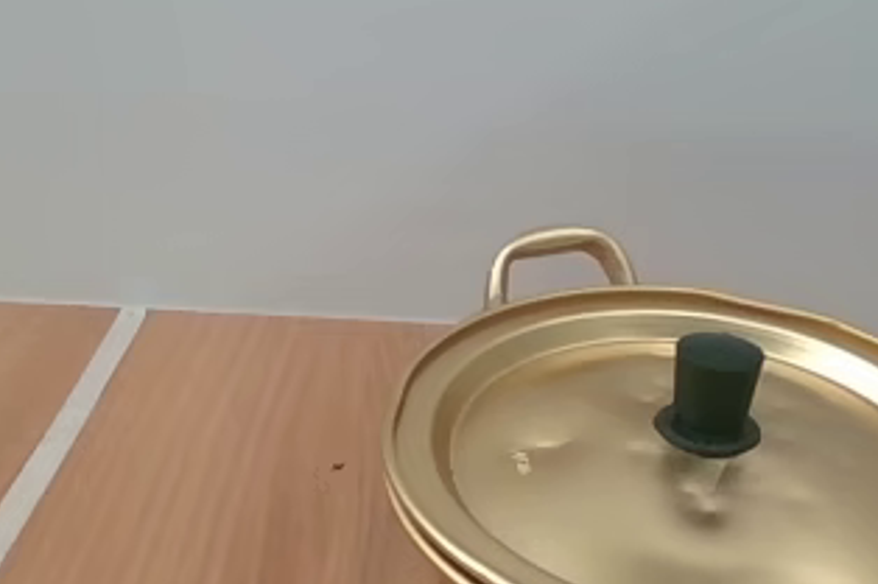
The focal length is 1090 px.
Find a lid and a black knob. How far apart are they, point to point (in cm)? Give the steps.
Lid: at (694, 476), depth: about 26.9 cm
Black knob: at (706, 420), depth: about 27.6 cm
Offset across the image: about 1.4 cm
Depth offset = 27.6 - 26.9 = 0.7 cm
Total distance = sqrt(offset across the image^2 + depth offset^2) = sqrt(1.4^2 + 0.7^2) = 1.6 cm
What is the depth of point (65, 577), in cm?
33.8
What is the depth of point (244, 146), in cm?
45.6
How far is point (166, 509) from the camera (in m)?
0.370
